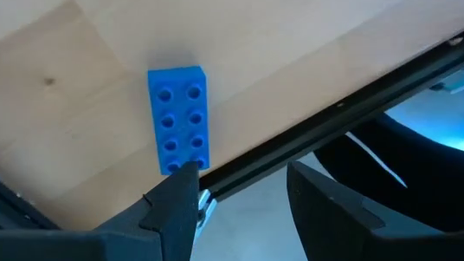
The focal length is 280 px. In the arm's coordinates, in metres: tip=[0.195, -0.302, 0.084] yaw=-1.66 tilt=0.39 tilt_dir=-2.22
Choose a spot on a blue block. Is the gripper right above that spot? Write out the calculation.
Blue block: at (178, 83)
Where the gripper would land: (193, 104)
Error right in the picture ≈ -0.007 m
Error up in the picture ≈ 0.012 m
Picture right, in the arm's axes = (cos(yaw), sin(yaw)) = (cos(-1.66), sin(-1.66)) = (-0.089, -0.996)
Picture up, in the arm's axes = (-sin(yaw), cos(yaw)) = (0.996, -0.089)
Move = error right × picture right + error up × picture up = -0.007 × (-0.089, -0.996) + 0.012 × (0.996, -0.089) = (0.013, 0.006) m
New position = tip + move = (0.195, -0.302) + (0.013, 0.006) = (0.208, -0.296) m
Distance to move = √(0.013² + 0.006²) = 0.014 m
Lined up (within 0.02 m)? 0.014 < 0.02, so yes
